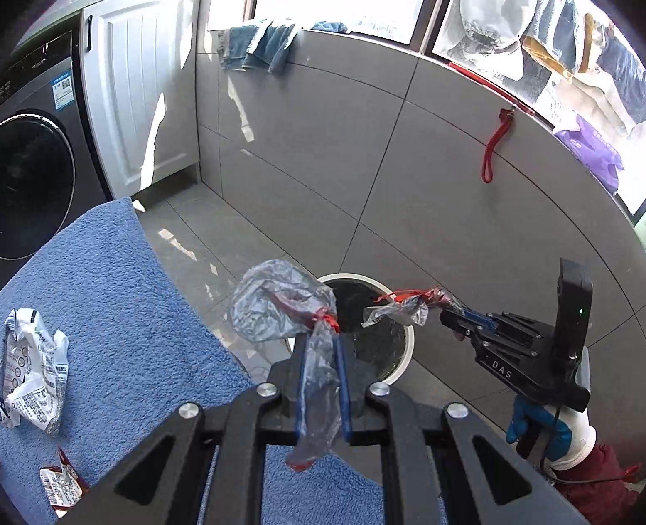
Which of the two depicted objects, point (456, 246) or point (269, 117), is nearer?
point (456, 246)

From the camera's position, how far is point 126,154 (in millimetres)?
646

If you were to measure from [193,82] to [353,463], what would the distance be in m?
1.30

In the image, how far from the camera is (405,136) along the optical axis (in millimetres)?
394

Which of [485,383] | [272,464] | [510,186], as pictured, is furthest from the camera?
[485,383]

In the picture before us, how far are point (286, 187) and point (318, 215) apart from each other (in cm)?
12.7

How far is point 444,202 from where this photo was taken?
41.5cm

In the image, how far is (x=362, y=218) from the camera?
57.5 centimetres

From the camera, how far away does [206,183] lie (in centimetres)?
104.3

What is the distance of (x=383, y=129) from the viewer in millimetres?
414

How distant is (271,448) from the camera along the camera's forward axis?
0.15m

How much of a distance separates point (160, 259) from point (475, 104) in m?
0.97

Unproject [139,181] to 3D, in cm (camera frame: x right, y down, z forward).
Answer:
(-71.0, -32.5, 76.7)

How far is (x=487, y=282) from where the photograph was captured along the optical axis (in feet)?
1.41

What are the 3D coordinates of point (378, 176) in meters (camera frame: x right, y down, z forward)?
(0.110, -0.173, 0.481)

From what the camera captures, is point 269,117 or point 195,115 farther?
point 195,115

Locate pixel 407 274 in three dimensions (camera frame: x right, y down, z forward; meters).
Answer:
(0.196, 0.027, 0.572)

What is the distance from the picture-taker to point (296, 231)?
2.560ft

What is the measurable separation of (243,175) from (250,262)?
0.30 metres

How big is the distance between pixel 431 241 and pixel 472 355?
0.33 meters

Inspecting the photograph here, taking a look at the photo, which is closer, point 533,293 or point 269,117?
point 533,293

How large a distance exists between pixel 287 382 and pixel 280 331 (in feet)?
0.17

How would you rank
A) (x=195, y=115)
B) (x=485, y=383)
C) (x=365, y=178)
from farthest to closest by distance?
(x=195, y=115)
(x=485, y=383)
(x=365, y=178)
